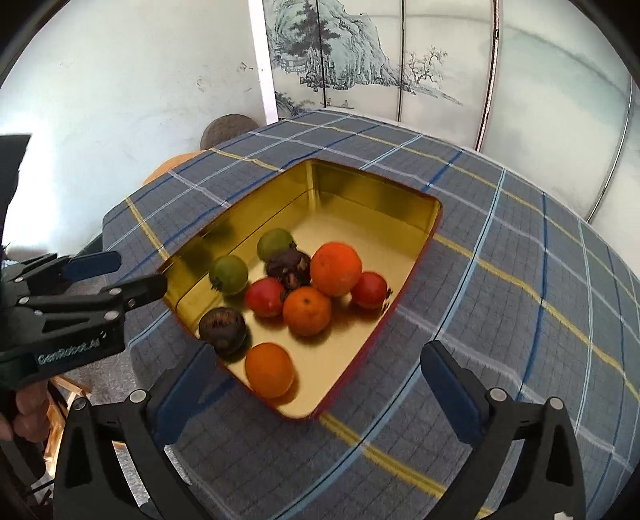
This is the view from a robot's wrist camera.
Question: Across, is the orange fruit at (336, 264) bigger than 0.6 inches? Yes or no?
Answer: yes

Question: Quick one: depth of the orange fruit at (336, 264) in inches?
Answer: 6.7

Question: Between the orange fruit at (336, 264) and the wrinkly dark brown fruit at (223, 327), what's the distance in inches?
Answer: 3.8

